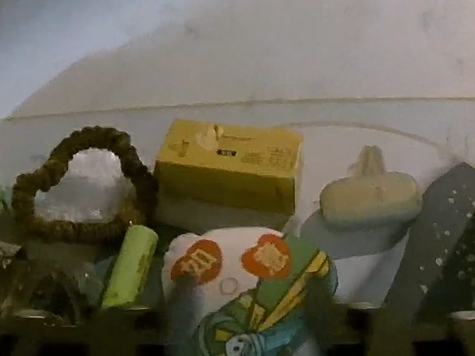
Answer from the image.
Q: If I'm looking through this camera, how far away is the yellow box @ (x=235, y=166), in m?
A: 0.23 m
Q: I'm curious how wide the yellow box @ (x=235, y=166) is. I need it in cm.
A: 4 cm
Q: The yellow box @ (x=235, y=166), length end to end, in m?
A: 0.07 m
